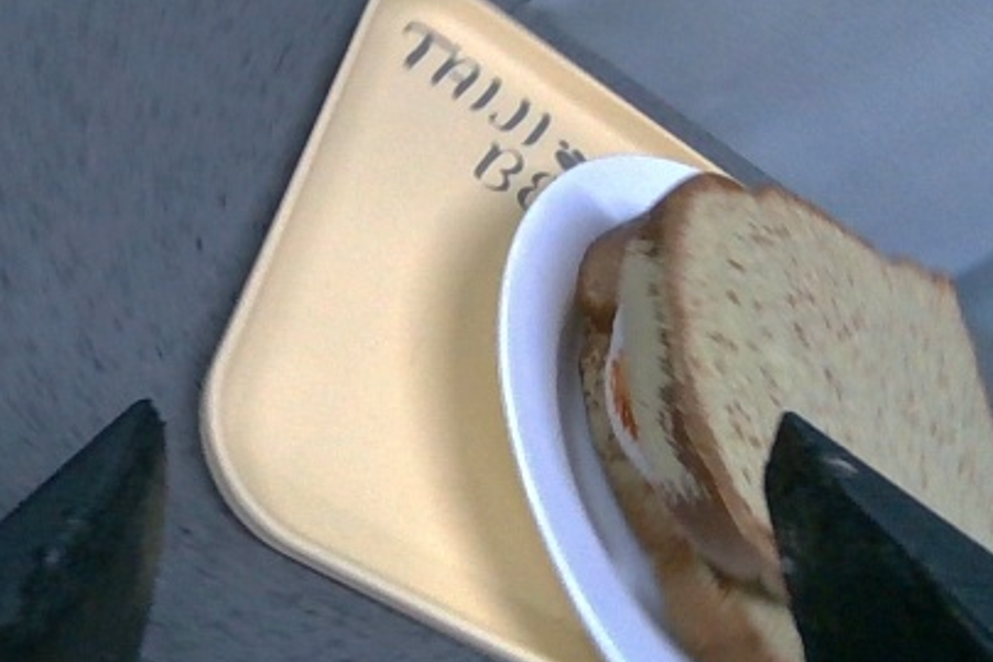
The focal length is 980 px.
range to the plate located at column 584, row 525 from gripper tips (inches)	6.1
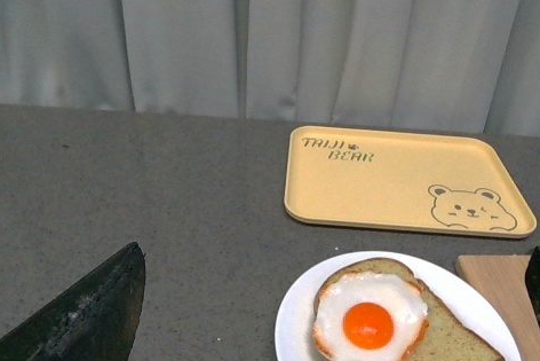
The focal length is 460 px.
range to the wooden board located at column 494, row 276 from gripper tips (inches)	16.9
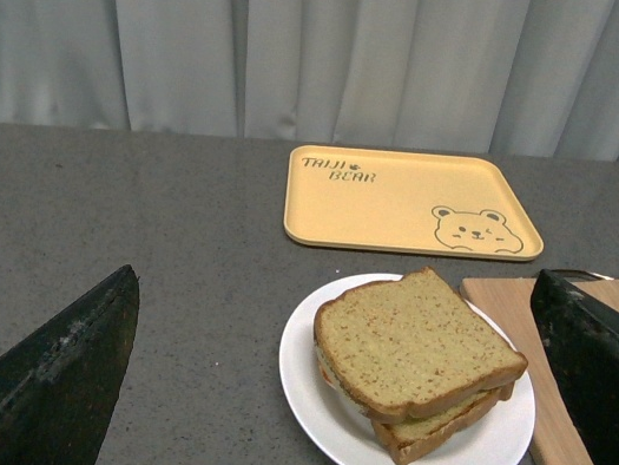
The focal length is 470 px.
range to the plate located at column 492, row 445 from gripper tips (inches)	12.2
